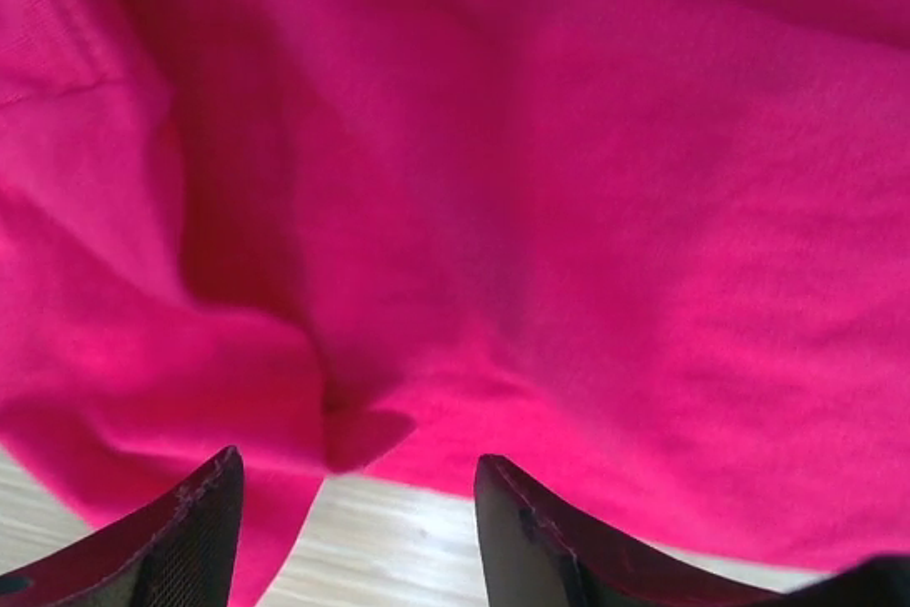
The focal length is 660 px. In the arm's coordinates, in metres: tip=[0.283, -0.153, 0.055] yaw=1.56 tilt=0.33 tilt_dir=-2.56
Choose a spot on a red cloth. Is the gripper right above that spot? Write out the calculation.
Red cloth: at (394, 232)
Spot straight below the gripper: (395, 364)
Gap right in the image ~ -0.001 m
Gap up in the image ~ 0.039 m
Image right, in the arm's axes = (cos(yaw), sin(yaw)) = (cos(1.56), sin(1.56)) = (0.011, 1.000)
Image up, in the arm's axes = (-sin(yaw), cos(yaw)) = (-1.000, 0.011)
Move = gap right * image right + gap up * image up = -0.001 * (0.011, 1.000) + 0.039 * (-1.000, 0.011) = (-0.039, -0.001) m
New position = tip + move = (0.283, -0.153) + (-0.039, -0.001) = (0.244, -0.154) m
Distance to move = sqrt((-0.039)**2 + (-0.001)**2) = 0.039 m
Lined up (within 0.02 m)? 0.039 >= 0.02, so no
